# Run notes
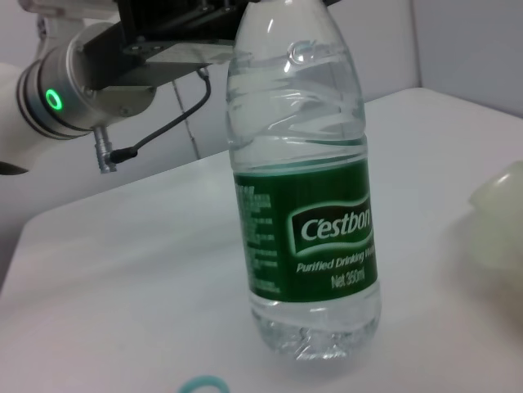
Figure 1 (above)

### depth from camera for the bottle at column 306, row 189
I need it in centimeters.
About 21.6 cm

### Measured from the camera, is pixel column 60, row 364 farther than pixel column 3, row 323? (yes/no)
No

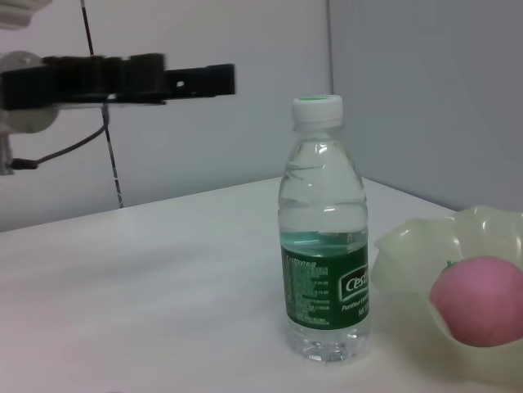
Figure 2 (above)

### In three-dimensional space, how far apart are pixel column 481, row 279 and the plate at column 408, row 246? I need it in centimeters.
About 8.4 cm

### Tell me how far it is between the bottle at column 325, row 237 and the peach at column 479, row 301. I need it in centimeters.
About 10.7 cm

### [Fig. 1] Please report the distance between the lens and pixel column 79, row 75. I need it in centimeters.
About 28.9 cm

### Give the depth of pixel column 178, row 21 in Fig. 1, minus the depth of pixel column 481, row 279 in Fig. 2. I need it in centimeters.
-9.9 cm

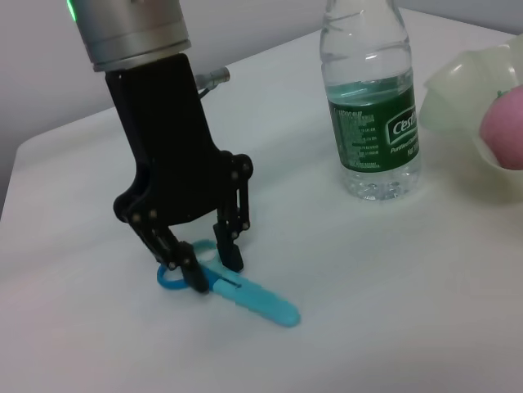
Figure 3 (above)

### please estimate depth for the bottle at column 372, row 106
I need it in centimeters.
About 32.6 cm

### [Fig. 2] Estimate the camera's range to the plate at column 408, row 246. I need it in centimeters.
About 40.4 cm

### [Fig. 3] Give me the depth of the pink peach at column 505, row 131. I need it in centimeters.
About 33.4 cm

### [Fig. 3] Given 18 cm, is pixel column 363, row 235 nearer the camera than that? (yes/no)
No

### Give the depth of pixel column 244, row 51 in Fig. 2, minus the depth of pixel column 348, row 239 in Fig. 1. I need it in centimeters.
50.6 cm

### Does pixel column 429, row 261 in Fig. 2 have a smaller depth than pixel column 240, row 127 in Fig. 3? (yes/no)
Yes

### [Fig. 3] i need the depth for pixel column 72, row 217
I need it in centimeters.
About 47.8 cm

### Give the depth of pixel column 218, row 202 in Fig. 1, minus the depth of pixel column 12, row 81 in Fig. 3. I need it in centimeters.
-11.0 cm

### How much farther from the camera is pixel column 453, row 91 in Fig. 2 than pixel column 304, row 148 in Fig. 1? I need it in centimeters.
34.7 cm

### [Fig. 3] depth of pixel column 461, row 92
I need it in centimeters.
About 39.9 cm

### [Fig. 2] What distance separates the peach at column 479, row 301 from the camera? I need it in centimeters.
About 31.8 cm

